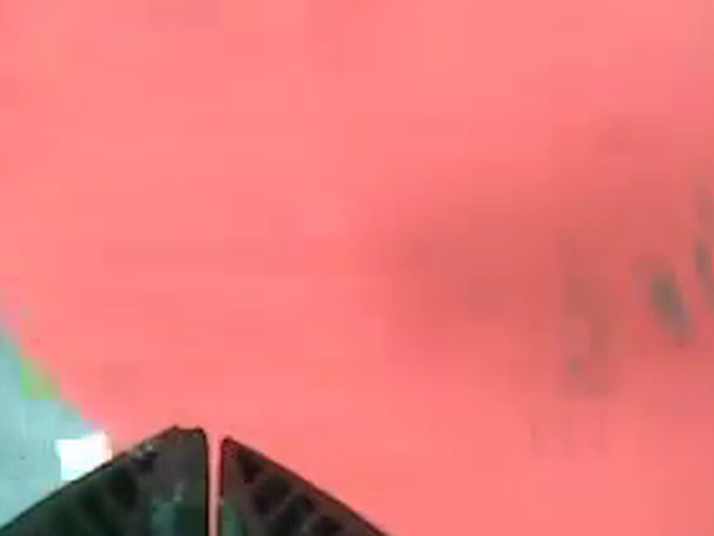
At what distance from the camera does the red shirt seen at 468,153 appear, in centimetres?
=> roughly 19.5 cm
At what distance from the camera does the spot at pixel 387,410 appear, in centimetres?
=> roughly 21.9 cm
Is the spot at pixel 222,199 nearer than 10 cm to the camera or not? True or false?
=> false
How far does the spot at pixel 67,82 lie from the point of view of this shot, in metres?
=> roughly 0.184 m
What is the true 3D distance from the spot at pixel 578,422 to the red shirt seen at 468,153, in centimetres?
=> roughly 6.0 cm
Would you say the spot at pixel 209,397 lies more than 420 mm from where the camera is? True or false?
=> false
